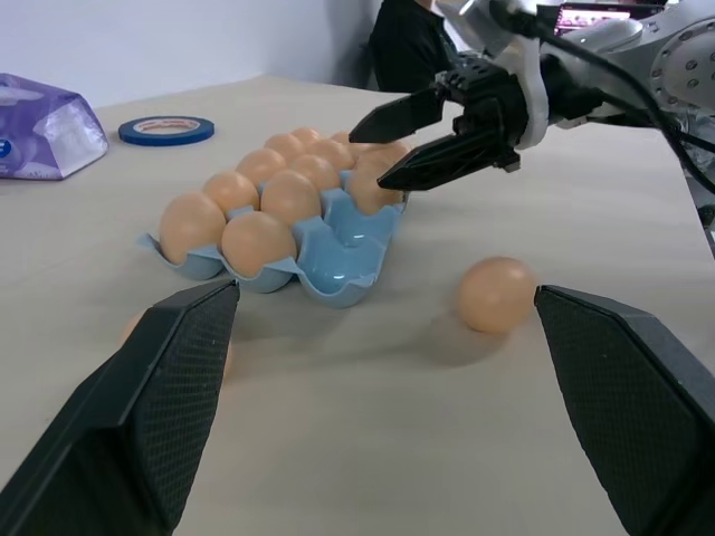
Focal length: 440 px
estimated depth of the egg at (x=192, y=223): 10.2in
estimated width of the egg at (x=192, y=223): 1.6in
